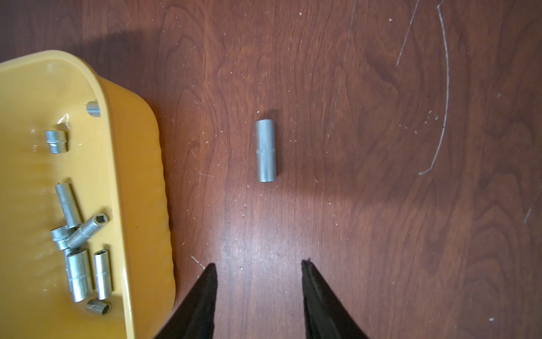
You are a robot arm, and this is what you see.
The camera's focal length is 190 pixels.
If we want the long silver socket at (93,225) and the long grey steel socket at (266,151) less likely to touch, which way should the long silver socket at (93,225) be nudged sideways in the picture, left or right? Format: JSON

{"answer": "left"}

Suppose a robot must pull the long silver socket at (93,225), not push it, so it ends up further off-centre in the image. Which side of the long silver socket at (93,225) should the gripper hold, left or right? Format: JSON

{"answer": "left"}

